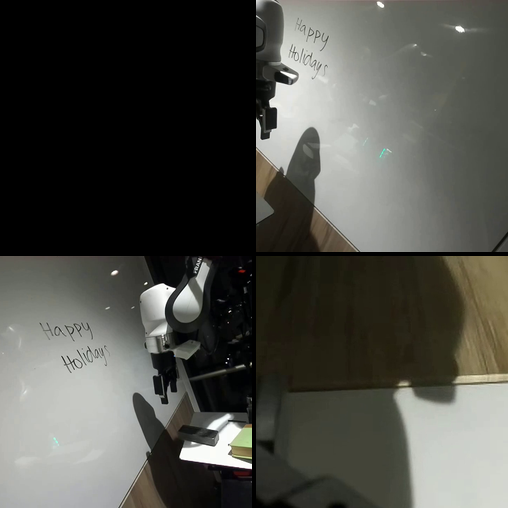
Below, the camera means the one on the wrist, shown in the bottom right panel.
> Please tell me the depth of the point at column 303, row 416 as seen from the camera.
~41.7 centimetres
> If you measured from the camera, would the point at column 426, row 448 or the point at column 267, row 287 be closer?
The point at column 426, row 448
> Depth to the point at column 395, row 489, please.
~36.2 centimetres
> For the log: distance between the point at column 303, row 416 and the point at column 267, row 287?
~20.7 centimetres
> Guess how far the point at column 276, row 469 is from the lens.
~10.8 centimetres
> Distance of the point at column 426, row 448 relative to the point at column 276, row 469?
~28.5 centimetres
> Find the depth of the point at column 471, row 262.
~58.9 centimetres
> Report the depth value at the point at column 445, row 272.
~57.5 centimetres
